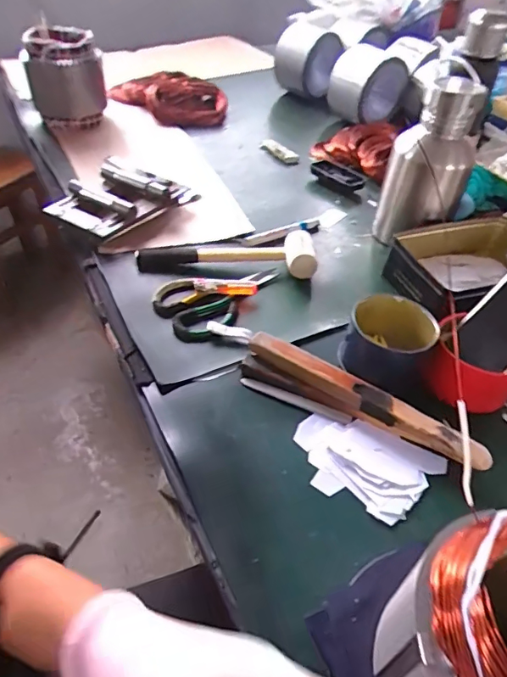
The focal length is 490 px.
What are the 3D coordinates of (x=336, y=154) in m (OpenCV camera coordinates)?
(0.178, -0.395, 1.051)

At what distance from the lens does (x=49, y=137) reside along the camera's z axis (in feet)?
3.383

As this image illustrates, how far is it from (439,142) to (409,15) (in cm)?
94.9

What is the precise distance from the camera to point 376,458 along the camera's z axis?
1.665 ft

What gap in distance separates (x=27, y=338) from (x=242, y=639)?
1.662 metres

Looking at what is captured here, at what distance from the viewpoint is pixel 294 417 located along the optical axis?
54.4 centimetres

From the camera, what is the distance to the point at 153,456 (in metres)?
1.343

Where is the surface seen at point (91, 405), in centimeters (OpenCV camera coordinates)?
(-49.2, 20.4, 148.2)

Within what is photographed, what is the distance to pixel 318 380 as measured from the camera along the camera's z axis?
1.814 feet

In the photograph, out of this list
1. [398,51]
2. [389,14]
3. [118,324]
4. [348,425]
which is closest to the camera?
[348,425]

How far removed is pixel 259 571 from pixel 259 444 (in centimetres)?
12.6

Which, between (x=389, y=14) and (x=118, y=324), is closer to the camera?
(x=118, y=324)

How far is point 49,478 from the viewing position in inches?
51.72

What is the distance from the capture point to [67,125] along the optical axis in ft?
3.381

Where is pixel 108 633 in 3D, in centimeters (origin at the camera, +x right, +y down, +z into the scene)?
(-7.6, 15.5, 25.8)

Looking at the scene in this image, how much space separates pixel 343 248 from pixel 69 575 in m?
0.643

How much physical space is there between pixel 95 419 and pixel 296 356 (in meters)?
1.042

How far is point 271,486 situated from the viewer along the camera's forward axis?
1.575ft

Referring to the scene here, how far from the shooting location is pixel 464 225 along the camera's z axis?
75.8 centimetres

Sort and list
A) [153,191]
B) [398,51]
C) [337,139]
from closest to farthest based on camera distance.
[153,191], [337,139], [398,51]

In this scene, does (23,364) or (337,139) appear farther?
(23,364)

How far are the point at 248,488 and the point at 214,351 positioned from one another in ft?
0.620
